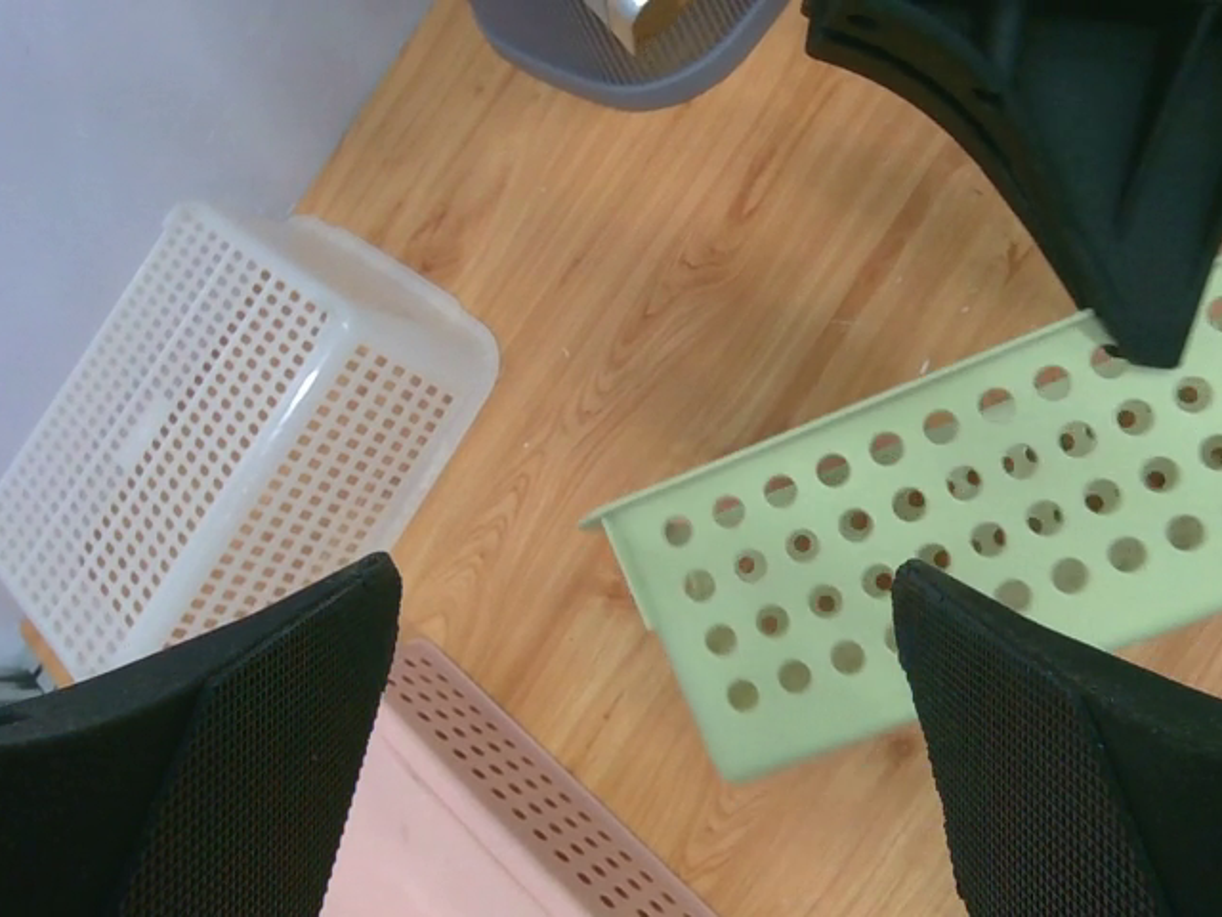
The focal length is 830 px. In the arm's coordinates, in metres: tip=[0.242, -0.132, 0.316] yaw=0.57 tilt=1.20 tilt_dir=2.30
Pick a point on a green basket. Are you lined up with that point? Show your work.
Green basket: pixel (1129, 495)
Spot straight below the gripper: (754, 615)
Error right in the picture ≈ 0.092 m
Error up in the picture ≈ 0.027 m
Picture right, in the arm's axes = (cos(yaw), sin(yaw)) = (cos(0.57), sin(0.57)) = (0.842, 0.540)
Picture up, in the arm's axes = (-sin(yaw), cos(yaw)) = (-0.540, 0.842)
Move = error right × picture right + error up × picture up = 0.092 × (0.842, 0.540) + 0.027 × (-0.540, 0.842) = (0.063, 0.072) m
Target = tip + move = (0.242, -0.132) + (0.063, 0.072) = (0.305, -0.060) m
Distance to move = √(0.063² + 0.072²) = 0.096 m
Lined up (within 0.02 m)? 0.096 ≥ 0.02, so no
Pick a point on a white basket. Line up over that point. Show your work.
White basket: pixel (252, 428)
Spot straight below the gripper: (754, 615)
Error right in the picture ≈ -0.328 m
Error up in the picture ≈ 0.128 m
Picture right, in the arm's axes = (cos(yaw), sin(yaw)) = (cos(0.57), sin(0.57)) = (0.842, 0.540)
Picture up, in the arm's axes = (-sin(yaw), cos(yaw)) = (-0.540, 0.842)
Move = error right × picture right + error up × picture up = -0.328 × (0.842, 0.540) + 0.128 × (-0.540, 0.842) = (-0.345, -0.069) m
Target = tip + move = (0.242, -0.132) + (-0.345, -0.069) = (-0.103, -0.201) m
Distance to move = √((-0.345)² + (-0.069)²) = 0.352 m
Lined up before moving (within 0.02 m)? 0.352 ≥ 0.02, so no
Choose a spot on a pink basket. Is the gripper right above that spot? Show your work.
Pink basket: pixel (482, 835)
Spot straight below the gripper: (754, 615)
Error right in the picture ≈ -0.172 m
Error up in the picture ≈ -0.082 m
Picture right, in the arm's axes = (cos(yaw), sin(yaw)) = (cos(0.57), sin(0.57)) = (0.842, 0.540)
Picture up, in the arm's axes = (-sin(yaw), cos(yaw)) = (-0.540, 0.842)
Move = error right × picture right + error up × picture up = -0.172 × (0.842, 0.540) + (-0.082) × (-0.540, 0.842) = (-0.101, -0.162) m
Target = tip + move = (0.242, -0.132) + (-0.101, -0.162) = (0.141, -0.294) m
Distance to move = √((-0.101)² + (-0.162)²) = 0.191 m
Lined up (within 0.02 m)? 0.191 ≥ 0.02, so no
